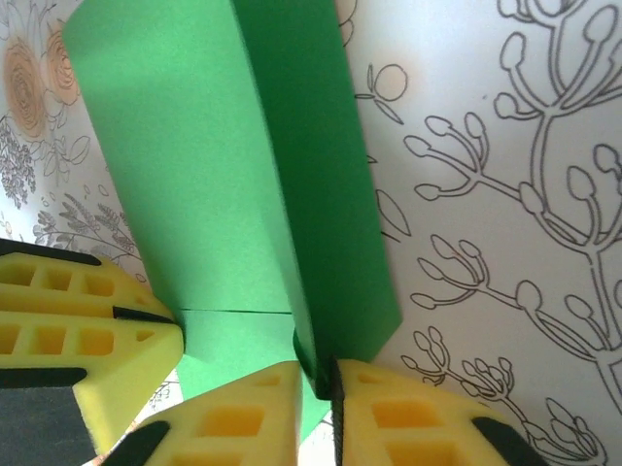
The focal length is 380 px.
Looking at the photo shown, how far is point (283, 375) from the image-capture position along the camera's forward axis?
0.263 ft

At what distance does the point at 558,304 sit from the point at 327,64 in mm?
62

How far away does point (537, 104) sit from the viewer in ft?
0.200

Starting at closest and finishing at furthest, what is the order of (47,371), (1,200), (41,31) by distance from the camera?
(47,371)
(41,31)
(1,200)

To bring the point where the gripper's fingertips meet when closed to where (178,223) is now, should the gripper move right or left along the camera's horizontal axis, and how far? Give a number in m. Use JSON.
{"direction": "left", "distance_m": 0.043}

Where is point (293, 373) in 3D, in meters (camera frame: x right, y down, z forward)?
(-0.004, 0.030, 0.081)

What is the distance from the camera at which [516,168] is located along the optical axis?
6.5 cm

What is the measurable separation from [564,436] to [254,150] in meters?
0.086

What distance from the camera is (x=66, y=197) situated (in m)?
0.166

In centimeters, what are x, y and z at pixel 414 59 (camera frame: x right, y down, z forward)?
(1.9, -3.2, 7.0)

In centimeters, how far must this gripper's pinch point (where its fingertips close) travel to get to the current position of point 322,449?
3.1

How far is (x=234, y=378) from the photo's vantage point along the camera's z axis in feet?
0.402

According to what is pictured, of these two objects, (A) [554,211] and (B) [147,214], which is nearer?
(A) [554,211]

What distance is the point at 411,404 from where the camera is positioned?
0.232 feet

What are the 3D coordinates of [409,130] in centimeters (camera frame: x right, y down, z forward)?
(1.9, -2.0, 7.4)

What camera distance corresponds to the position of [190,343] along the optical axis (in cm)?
13.3

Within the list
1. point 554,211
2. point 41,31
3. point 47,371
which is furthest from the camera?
point 41,31

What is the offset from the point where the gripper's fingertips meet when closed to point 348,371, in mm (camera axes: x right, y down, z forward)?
(6, -6, -12)

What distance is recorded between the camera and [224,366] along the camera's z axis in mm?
124

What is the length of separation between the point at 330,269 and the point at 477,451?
1.57 inches

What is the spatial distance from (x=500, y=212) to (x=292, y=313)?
0.169ft

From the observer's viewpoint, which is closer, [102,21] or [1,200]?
[102,21]

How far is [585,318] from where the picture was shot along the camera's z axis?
0.064m

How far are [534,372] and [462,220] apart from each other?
3.1 cm

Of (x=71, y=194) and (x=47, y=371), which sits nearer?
(x=47, y=371)

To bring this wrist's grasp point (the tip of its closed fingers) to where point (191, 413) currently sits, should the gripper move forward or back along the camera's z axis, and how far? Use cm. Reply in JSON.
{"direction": "back", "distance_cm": 2.8}
